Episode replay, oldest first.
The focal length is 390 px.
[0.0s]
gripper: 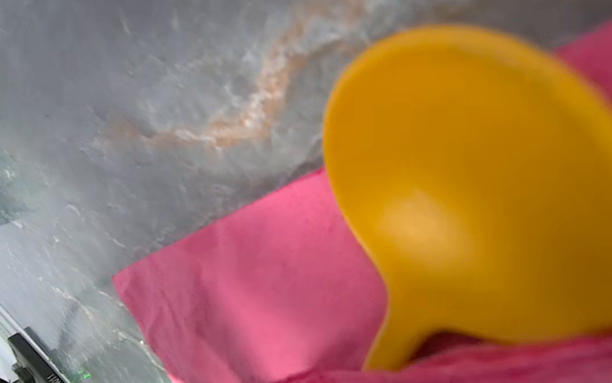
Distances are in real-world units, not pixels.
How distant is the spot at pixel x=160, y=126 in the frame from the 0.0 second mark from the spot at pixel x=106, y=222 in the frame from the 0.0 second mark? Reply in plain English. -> I'd say 6.4 cm.
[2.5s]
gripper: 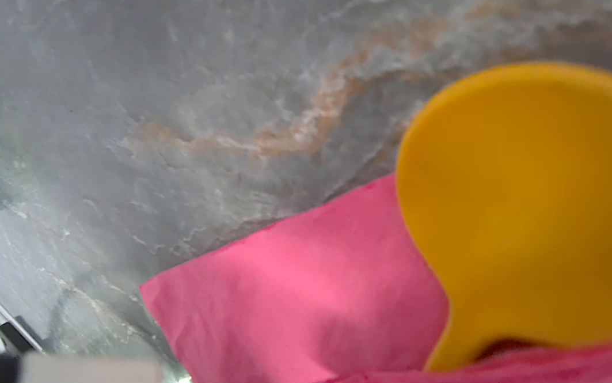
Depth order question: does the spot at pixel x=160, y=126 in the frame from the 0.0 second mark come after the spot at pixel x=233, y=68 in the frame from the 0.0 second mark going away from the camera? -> Yes
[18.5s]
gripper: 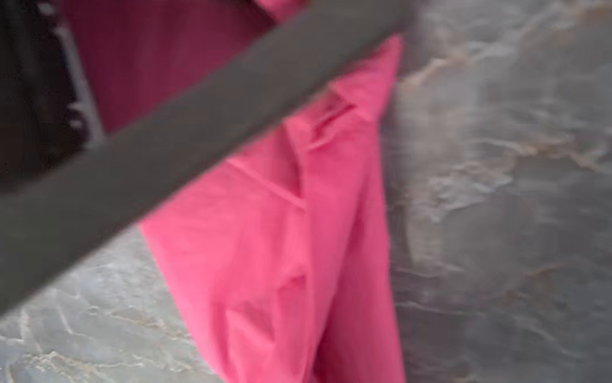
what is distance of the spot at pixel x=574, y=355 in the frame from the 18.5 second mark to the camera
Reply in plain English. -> The spot at pixel x=574, y=355 in the frame from the 18.5 second mark sits about 7.5 cm away.
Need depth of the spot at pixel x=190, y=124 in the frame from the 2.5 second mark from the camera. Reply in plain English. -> 10.8 cm.
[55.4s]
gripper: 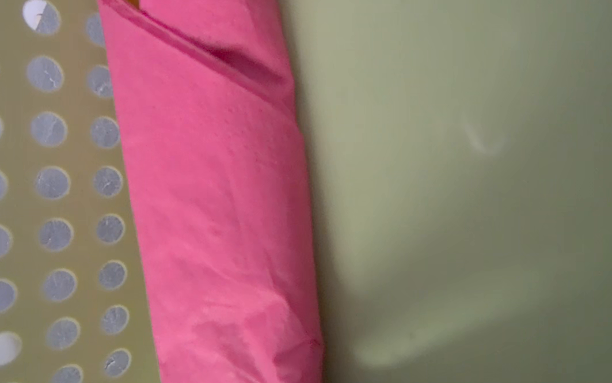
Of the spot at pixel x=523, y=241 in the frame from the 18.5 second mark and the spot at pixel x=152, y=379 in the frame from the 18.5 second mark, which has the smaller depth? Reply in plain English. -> The closer one is the spot at pixel x=523, y=241 in the frame from the 18.5 second mark.
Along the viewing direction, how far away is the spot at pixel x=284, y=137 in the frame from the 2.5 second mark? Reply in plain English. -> 9.0 cm.
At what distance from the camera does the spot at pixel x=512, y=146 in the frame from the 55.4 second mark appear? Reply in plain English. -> Approximately 6.3 cm.
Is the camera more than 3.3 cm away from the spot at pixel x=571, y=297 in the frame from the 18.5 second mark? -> Yes
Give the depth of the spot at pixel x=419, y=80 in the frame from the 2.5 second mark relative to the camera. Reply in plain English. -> It's roughly 6.8 cm from the lens.
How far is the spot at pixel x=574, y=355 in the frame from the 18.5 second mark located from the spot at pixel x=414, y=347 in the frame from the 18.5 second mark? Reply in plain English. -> About 3.2 cm apart.
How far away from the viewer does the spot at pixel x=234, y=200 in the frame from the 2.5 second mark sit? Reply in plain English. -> That's 10.8 cm.
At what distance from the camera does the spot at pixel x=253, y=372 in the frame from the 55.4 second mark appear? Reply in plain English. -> That's 8.6 cm.
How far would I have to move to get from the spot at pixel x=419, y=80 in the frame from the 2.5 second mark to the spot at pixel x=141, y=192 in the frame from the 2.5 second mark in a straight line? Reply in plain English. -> About 10.5 cm apart.
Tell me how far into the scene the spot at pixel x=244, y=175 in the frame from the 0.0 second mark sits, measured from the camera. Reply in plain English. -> About 9.0 cm.
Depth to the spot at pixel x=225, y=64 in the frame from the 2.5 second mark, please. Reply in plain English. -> 9.3 cm, roughly.
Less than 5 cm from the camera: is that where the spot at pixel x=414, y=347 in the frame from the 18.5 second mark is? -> No
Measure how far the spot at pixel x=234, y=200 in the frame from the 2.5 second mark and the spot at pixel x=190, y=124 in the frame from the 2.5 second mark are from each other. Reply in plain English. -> About 2.3 cm.
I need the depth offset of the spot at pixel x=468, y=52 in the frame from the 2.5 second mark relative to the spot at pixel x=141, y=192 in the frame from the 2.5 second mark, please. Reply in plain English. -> Depth difference is -7.4 cm.
